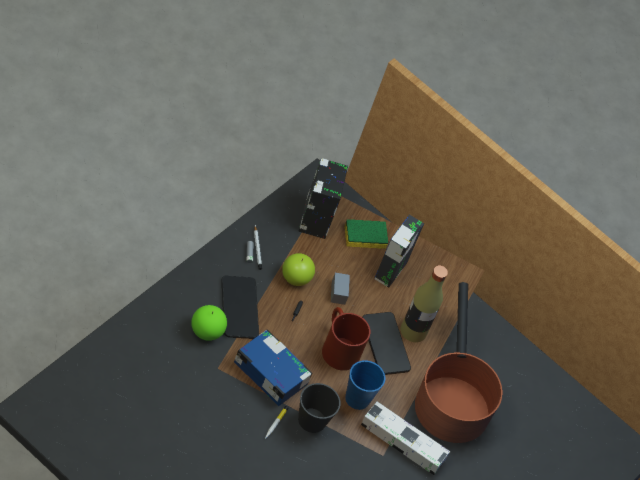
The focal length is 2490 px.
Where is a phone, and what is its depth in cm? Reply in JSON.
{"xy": [387, 343], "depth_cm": 538.1}
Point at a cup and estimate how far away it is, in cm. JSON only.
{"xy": [364, 384], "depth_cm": 528.9}
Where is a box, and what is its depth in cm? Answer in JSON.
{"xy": [405, 438], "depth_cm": 521.4}
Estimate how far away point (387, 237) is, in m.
5.53
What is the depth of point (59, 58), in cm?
684.9
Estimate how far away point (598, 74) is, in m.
7.25
